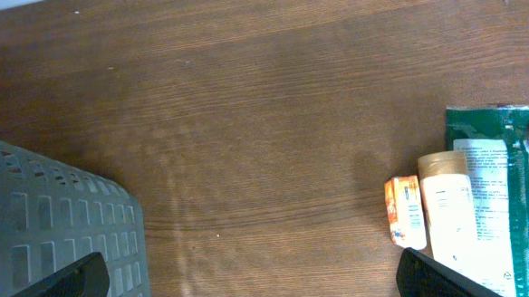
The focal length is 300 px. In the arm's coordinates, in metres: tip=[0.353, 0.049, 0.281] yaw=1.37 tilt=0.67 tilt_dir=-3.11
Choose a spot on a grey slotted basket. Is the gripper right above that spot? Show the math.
Grey slotted basket: pixel (49, 213)
Where the gripper would land: (292, 233)
Gap right in the image ≈ -0.178 m
Gap up in the image ≈ 0.019 m
Image right, in the arm's axes = (cos(yaw), sin(yaw)) = (cos(1.37), sin(1.37)) = (0.199, 0.980)
Image up, in the arm's axes = (-sin(yaw), cos(yaw)) = (-0.980, 0.199)
Move = gap right × image right + gap up × image up = -0.178 × (0.199, 0.980) + 0.019 × (-0.980, 0.199) = (-0.054, -0.171) m
Target = tip + move = (0.353, 0.049) + (-0.054, -0.171) = (0.299, -0.122) m
Length of the move = √((-0.054)² + (-0.171)²) = 0.179 m
Lined up (within 0.02 m)? 0.179 ≥ 0.02, so no
